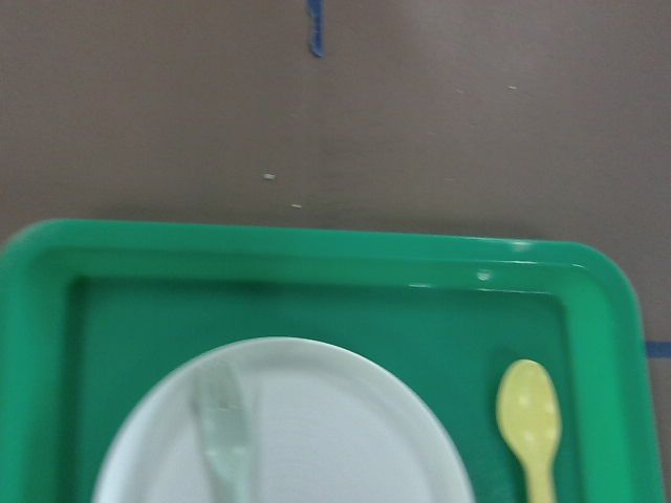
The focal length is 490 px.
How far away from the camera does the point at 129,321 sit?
0.27 metres

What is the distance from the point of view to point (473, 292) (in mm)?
289

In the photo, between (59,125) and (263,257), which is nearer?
(263,257)

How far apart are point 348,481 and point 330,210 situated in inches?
5.97

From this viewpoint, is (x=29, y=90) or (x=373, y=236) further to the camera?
(x=29, y=90)

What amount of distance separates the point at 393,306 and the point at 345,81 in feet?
0.47

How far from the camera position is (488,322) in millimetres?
287

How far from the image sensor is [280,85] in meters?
0.30

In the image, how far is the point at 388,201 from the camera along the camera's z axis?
0.972 ft

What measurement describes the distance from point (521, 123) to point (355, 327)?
0.555ft

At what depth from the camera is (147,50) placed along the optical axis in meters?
0.30

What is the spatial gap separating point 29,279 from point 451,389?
0.23m

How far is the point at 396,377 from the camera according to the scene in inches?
10.92

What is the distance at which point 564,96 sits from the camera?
1.045 ft

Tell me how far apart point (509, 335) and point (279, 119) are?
0.19 meters

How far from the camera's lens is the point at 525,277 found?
276mm

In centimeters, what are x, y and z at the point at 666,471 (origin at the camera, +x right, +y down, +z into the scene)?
(19.4, 12.8, 28.3)

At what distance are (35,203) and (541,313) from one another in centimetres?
30.3

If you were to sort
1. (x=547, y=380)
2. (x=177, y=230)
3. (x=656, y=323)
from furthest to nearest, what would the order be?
(x=656, y=323) > (x=547, y=380) > (x=177, y=230)

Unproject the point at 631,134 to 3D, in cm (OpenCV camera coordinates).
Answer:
(19.4, -7.8, 31.8)

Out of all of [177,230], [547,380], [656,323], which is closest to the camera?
[177,230]

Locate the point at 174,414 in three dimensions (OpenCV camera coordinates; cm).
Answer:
(-8.5, 8.5, 25.6)

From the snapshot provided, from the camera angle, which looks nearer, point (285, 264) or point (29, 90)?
point (285, 264)
